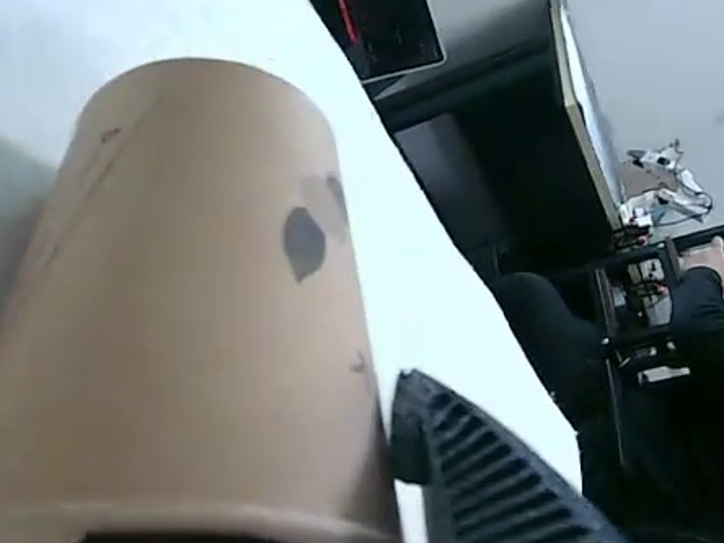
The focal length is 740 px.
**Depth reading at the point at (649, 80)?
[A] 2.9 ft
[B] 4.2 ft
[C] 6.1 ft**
C

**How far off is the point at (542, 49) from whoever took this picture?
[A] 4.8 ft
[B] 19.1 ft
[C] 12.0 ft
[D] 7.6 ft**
A

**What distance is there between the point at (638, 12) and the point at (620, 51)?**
0.3 ft

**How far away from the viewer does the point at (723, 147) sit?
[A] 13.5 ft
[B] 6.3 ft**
B

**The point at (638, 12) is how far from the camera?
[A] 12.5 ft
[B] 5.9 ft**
B

